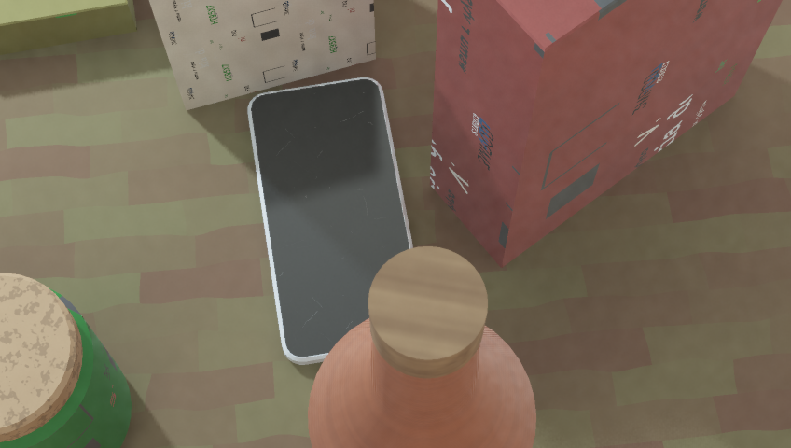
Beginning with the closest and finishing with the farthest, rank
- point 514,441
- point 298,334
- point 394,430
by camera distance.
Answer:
point 394,430 < point 514,441 < point 298,334

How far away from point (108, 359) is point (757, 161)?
1.118 feet

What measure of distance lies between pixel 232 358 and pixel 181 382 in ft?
0.088

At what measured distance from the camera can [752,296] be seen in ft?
2.109

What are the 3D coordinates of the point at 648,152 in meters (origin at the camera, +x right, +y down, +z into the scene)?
(0.129, -0.036, 0.660)

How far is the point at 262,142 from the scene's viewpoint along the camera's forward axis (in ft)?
2.190

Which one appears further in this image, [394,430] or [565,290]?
[565,290]

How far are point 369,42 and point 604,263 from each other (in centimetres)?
16.6

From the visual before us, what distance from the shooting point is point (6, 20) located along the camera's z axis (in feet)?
2.205

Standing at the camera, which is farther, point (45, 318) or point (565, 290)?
point (565, 290)

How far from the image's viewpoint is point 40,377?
0.518 meters

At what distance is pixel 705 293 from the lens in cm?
64.4

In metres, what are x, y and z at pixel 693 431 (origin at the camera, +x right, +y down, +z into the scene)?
(0.142, 0.099, 0.617)

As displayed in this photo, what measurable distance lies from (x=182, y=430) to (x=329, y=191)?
5.46 inches

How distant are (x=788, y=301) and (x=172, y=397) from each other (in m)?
0.306

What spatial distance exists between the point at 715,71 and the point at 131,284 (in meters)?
0.304

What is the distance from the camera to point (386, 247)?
0.645 metres

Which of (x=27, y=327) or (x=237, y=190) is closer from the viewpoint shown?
(x=27, y=327)

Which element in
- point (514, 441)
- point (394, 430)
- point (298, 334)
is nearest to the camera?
point (394, 430)

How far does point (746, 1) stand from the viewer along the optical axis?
56.2cm

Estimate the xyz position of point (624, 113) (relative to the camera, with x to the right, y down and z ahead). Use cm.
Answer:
(10.1, -4.9, 57.5)

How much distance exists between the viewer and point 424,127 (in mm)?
679

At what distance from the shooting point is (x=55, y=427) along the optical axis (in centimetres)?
53.0
